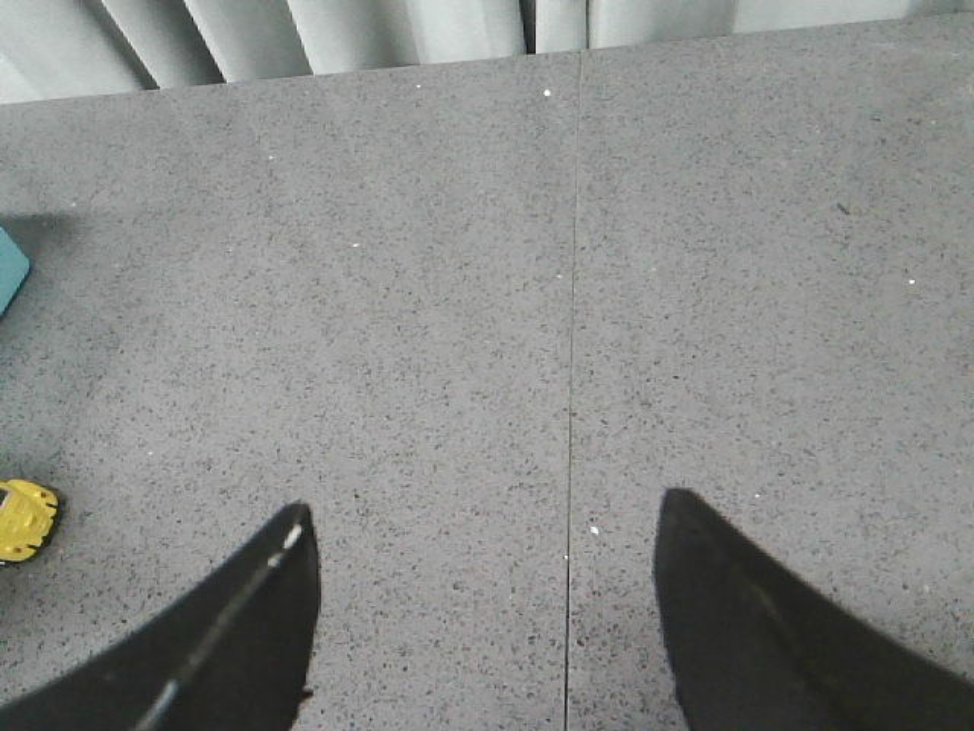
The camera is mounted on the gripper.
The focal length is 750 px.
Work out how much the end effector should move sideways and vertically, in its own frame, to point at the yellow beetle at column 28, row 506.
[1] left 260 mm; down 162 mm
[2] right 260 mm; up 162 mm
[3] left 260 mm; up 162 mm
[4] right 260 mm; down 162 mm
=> [1] left 260 mm; down 162 mm
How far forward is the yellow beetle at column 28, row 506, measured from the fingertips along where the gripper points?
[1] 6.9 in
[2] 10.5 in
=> [2] 10.5 in
